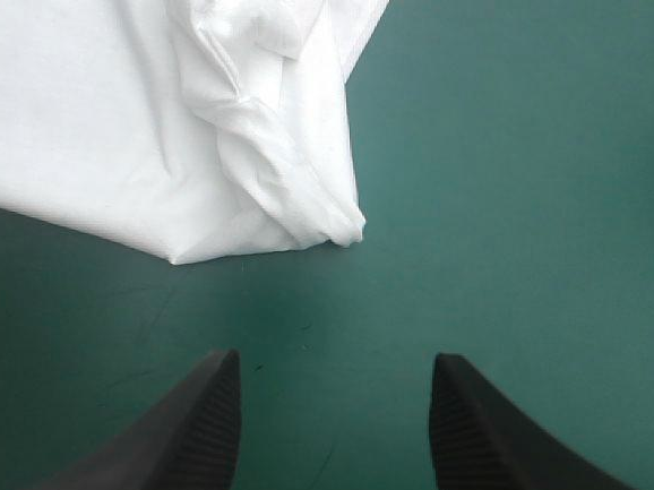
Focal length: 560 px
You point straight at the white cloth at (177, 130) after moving 8.3 cm to the left and 2.5 cm up.
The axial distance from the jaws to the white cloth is 19.6 cm.
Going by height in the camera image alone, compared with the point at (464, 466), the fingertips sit higher.
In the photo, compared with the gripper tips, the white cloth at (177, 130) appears higher.
